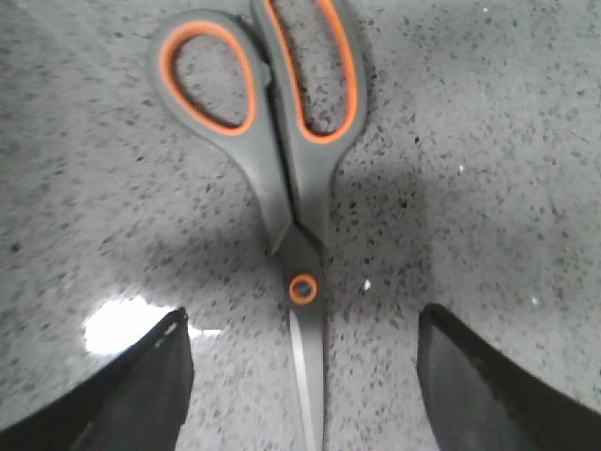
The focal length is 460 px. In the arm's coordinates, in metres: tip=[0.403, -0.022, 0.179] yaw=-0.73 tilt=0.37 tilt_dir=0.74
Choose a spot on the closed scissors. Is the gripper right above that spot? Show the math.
Closed scissors: pixel (283, 141)
Going straight down, the gripper lands at: (299, 299)
Error right in the image ≈ -0.004 m
Error up in the image ≈ 0.060 m
Image right, in the arm's axes = (cos(yaw), sin(yaw)) = (cos(-0.73), sin(-0.73)) = (0.745, -0.667)
Image up, in the arm's axes = (-sin(yaw), cos(yaw)) = (0.667, 0.745)
Move = error right × image right + error up × image up = -0.004 × (0.745, -0.667) + 0.060 × (0.667, 0.745) = (0.037, 0.047) m
Target = tip + move = (0.403, -0.022) + (0.037, 0.047) = (0.440, 0.025) m
Length of the move = √(0.037² + 0.047²) = 0.060 m
Lined up (within 0.02 m)? 0.060 ≥ 0.02, so no
